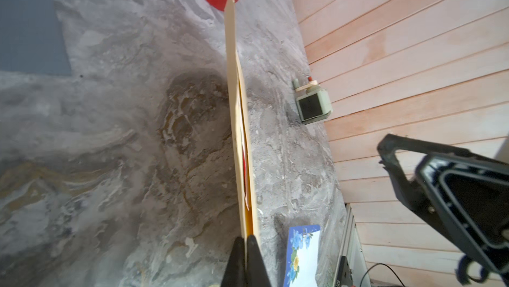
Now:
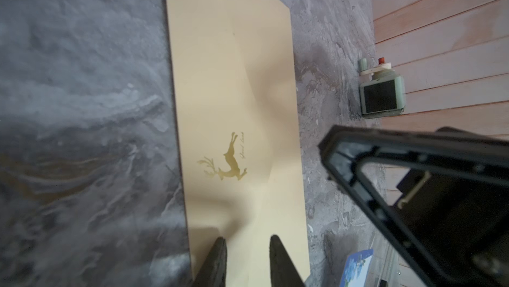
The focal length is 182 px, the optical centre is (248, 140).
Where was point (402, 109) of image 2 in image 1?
[327, 114]
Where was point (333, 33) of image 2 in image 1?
[265, 65]
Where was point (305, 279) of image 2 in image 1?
[261, 252]
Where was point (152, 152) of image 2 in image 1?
[132, 163]
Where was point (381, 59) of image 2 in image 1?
[309, 78]
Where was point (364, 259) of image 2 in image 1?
[311, 233]
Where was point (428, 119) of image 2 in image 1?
[358, 118]
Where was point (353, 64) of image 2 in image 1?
[287, 84]
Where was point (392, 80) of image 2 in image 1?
[315, 94]
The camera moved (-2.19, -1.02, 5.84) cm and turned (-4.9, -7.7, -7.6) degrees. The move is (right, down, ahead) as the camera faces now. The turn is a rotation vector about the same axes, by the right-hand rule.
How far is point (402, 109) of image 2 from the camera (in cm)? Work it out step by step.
Same point in image 1: (327, 114)
Lens distortion: small
Corrected for the turn = (327, 114) rotated by (4.9, 7.7, 7.6) degrees = (364, 109)
Disparity in x = 364 − 402 = -38 px
Pixels from centre = 364 − 248 = 116 px
Depth = (focal length × move right − pixels from centre × move ahead) / disparity = (182 × (-2.19) − 116 × 5.84) / (-38) = (-398.58 − 677.44) / (-38) = -1076.02 / (-38) = 28.3 cm
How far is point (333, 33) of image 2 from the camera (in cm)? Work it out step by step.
Same point in image 1: (265, 65)
Lens distortion: small, but non-square pixels can throw off triangulation
Depth by eye ≈ 23.2 cm
